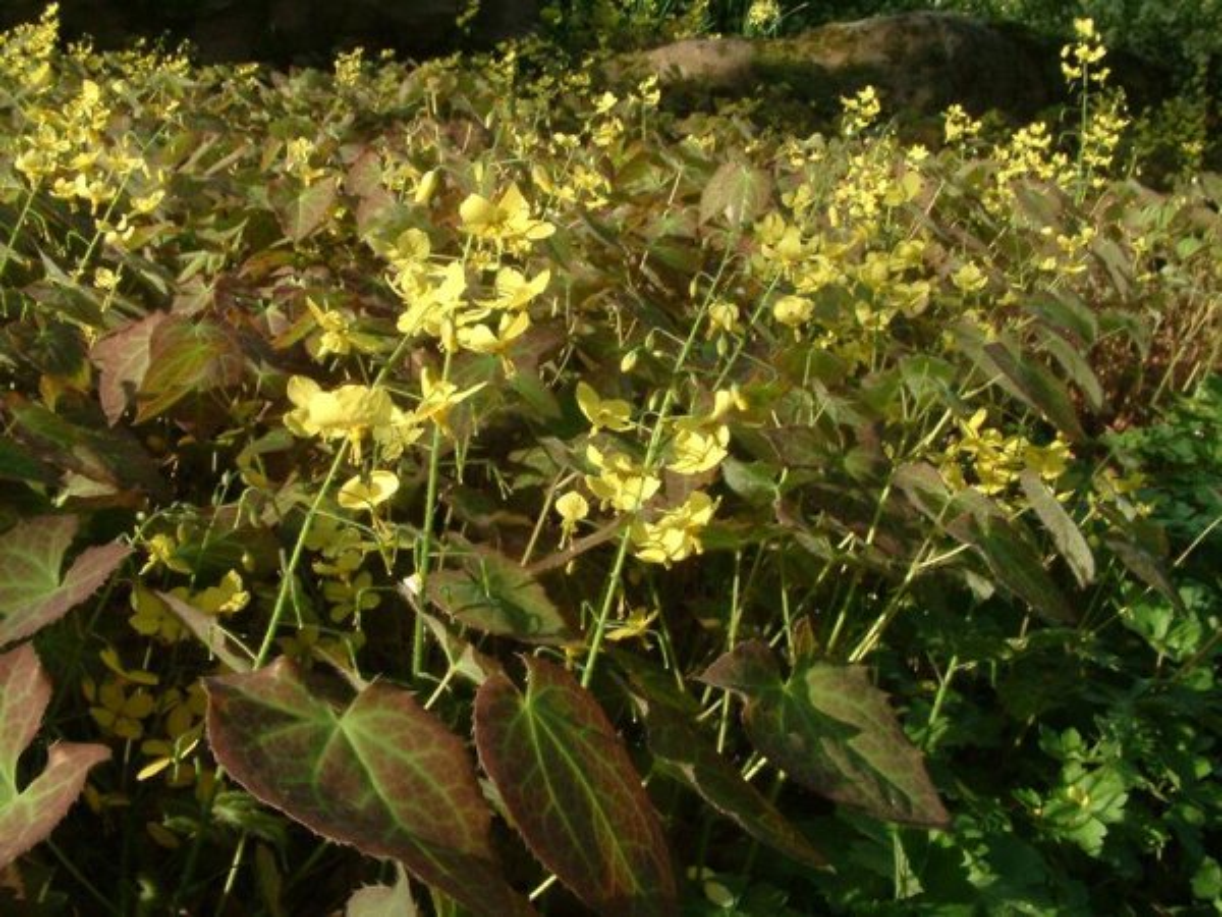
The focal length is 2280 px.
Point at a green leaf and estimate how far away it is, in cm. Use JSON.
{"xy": [831, 734], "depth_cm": 61.4}
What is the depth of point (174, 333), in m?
0.697
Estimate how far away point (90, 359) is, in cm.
73.3
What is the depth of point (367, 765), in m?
0.534
